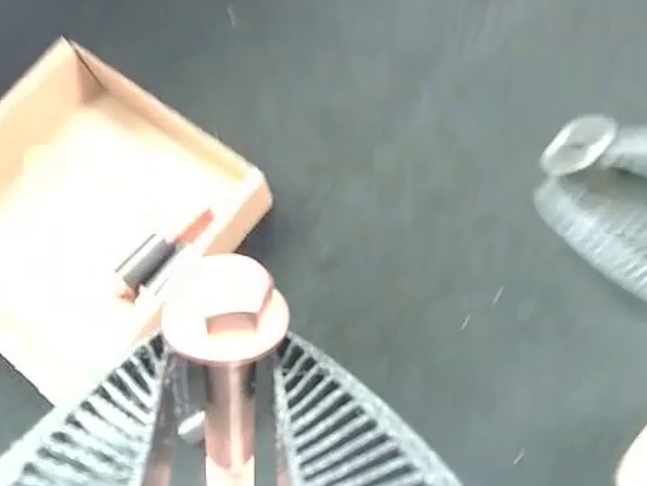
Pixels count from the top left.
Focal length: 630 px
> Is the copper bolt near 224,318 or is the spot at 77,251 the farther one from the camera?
The spot at 77,251
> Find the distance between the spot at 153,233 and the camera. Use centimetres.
38 centimetres
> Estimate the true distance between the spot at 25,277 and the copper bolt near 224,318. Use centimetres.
33 centimetres
